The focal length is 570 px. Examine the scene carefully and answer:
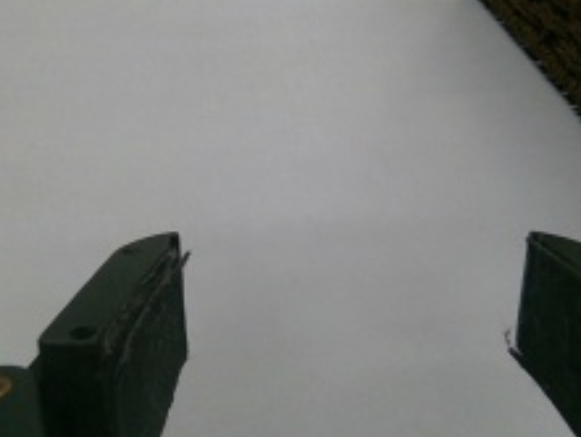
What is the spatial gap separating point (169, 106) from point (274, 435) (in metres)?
0.149

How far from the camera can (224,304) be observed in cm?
17.4

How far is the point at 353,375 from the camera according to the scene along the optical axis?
0.159 meters

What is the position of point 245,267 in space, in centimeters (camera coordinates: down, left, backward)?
(1.6, 1.4, -18.4)

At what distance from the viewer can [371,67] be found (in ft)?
0.879

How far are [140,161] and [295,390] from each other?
11.0cm

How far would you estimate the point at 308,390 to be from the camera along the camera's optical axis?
6.10 inches

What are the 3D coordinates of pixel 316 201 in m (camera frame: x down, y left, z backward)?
(-0.006, -0.009, -0.206)

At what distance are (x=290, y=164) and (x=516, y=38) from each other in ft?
0.481

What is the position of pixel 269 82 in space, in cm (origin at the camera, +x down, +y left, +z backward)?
(-6.0, 0.9, -25.7)

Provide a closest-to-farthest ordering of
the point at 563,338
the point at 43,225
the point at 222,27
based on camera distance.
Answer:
the point at 563,338, the point at 43,225, the point at 222,27

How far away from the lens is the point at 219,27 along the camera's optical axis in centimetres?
28.9

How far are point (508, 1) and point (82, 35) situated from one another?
211 mm

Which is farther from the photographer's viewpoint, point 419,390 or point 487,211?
point 487,211

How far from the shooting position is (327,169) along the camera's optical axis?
218 millimetres

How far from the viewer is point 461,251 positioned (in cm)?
19.2

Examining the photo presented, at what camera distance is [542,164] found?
22.3 centimetres

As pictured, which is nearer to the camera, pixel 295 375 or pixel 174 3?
pixel 295 375

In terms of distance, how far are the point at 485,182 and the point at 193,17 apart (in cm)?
17.2

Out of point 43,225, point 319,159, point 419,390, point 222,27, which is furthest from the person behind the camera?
point 222,27

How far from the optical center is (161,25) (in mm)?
289

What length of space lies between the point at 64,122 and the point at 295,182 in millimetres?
99

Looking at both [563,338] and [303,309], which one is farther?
[303,309]
